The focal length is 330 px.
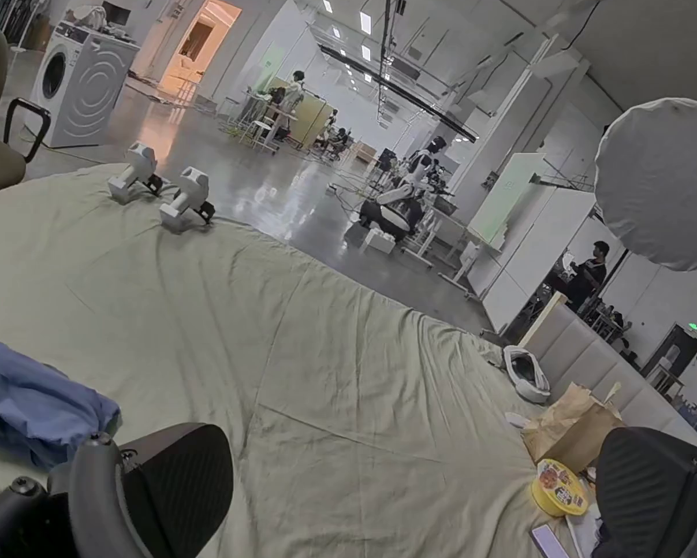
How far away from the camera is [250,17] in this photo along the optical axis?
536.4cm

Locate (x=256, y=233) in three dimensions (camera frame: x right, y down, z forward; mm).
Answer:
(-355, -171, 1232)

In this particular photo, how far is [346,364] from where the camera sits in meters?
0.809

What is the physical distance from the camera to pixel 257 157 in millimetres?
4839

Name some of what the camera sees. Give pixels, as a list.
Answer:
- blue shirt [36, 404]

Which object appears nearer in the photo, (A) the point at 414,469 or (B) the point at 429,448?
(A) the point at 414,469

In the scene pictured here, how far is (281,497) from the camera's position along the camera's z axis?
42.6 cm

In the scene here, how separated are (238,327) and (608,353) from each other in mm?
1226

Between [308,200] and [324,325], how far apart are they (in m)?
3.524

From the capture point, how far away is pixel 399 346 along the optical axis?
1.020 meters

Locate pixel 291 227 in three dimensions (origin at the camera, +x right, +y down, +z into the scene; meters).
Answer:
(-0.554, -0.485, 3.138)

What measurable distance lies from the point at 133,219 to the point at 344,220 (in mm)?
3511

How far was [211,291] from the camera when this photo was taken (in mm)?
783

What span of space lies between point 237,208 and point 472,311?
270.7 cm

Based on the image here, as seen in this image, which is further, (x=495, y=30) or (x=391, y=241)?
(x=495, y=30)

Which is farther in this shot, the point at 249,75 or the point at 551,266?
the point at 249,75

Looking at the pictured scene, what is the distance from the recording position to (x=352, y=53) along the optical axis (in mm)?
6649

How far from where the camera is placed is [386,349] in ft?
3.155
